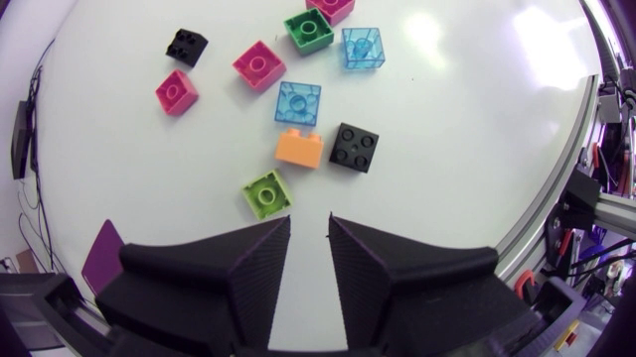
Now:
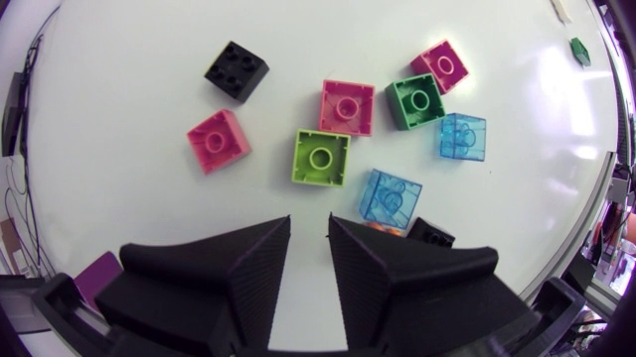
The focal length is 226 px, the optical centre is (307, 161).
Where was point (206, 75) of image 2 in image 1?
[166, 53]
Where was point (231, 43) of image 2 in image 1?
[180, 29]
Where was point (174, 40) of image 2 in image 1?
[148, 40]
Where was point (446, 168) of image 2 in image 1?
[358, 79]
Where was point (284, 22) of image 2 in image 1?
[217, 10]
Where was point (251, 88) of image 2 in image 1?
[197, 56]
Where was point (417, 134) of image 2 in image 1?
[322, 58]
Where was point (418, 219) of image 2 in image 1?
[342, 124]
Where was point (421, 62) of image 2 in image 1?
[309, 4]
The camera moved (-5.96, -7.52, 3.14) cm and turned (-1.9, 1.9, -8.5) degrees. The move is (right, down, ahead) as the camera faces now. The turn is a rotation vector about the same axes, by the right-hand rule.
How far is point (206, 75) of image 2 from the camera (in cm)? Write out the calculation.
In image 1: (166, 53)
Lens distortion: too large to triangulate
Estimated depth ≈ 13.3 cm
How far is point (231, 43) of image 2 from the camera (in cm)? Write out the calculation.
In image 1: (180, 29)
Lens distortion: too large to triangulate
Estimated depth ≈ 13.0 cm
